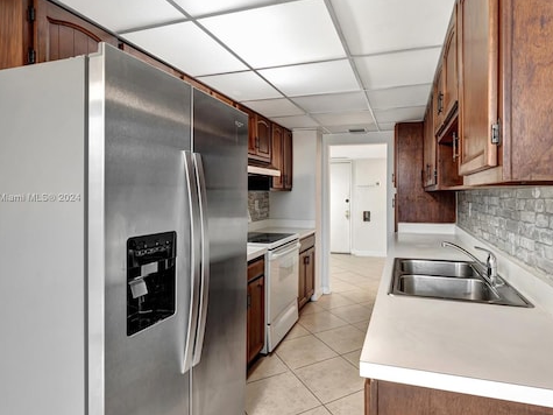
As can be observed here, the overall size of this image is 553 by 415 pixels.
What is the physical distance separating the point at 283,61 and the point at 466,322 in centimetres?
174

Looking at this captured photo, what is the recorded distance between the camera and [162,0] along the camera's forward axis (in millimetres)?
1474

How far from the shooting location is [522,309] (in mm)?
1237

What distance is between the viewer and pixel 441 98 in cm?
197

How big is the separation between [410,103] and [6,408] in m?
3.16

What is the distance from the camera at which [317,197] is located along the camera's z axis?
14.0 feet

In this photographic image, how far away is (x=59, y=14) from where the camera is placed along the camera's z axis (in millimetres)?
1550

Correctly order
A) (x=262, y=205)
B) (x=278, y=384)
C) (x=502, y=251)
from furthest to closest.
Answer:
(x=262, y=205) > (x=278, y=384) > (x=502, y=251)

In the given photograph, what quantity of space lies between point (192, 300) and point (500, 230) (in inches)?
67.2

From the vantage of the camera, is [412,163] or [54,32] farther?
[412,163]

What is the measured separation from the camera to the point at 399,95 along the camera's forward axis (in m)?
2.69

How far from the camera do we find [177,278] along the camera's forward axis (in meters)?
1.36

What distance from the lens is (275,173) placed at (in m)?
3.57

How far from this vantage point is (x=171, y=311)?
1.34 m

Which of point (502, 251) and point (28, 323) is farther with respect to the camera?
point (502, 251)

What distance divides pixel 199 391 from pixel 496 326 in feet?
4.08

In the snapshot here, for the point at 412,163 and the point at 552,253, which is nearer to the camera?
the point at 552,253

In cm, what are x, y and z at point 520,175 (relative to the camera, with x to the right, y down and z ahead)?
(56, -7, 72)

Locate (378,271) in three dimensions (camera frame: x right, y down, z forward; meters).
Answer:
(1.78, 1.09, 5.67)

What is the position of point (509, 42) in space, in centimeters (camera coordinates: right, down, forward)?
(54, -38, 73)

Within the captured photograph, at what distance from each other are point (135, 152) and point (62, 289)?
490mm

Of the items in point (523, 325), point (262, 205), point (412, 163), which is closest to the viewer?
point (523, 325)

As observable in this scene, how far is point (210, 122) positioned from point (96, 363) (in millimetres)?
1012
